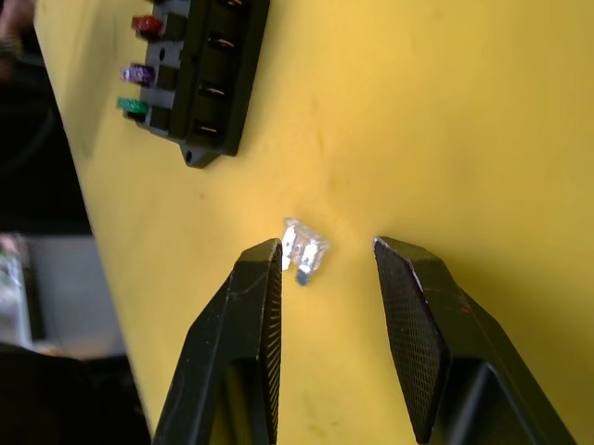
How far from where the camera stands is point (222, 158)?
0.529 ft

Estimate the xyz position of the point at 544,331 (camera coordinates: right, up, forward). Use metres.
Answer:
(0.052, -0.024, 0.076)

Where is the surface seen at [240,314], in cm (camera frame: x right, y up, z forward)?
(-1.0, -1.7, 6.6)

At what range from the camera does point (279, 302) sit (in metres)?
0.08

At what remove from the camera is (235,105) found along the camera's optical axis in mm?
144

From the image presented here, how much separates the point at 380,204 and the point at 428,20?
49 millimetres

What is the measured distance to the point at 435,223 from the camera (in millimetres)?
92

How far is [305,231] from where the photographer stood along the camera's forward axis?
0.399 feet

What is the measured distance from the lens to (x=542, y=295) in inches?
3.01

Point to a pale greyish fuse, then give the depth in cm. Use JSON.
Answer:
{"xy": [303, 249], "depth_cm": 12.0}

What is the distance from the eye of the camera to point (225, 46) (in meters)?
0.14

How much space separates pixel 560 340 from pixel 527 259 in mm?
18

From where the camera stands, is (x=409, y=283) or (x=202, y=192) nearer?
(x=409, y=283)

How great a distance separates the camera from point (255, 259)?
0.266ft

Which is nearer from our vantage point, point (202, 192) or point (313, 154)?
point (313, 154)

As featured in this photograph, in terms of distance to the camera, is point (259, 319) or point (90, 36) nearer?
point (259, 319)

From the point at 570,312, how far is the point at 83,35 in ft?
1.30

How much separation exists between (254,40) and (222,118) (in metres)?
0.03
